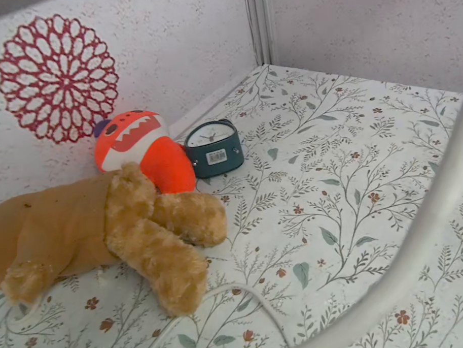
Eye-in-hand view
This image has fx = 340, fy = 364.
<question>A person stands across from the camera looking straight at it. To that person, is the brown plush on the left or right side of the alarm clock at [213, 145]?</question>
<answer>right</answer>
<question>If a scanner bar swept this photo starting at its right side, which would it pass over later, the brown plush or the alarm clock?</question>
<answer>the brown plush</answer>
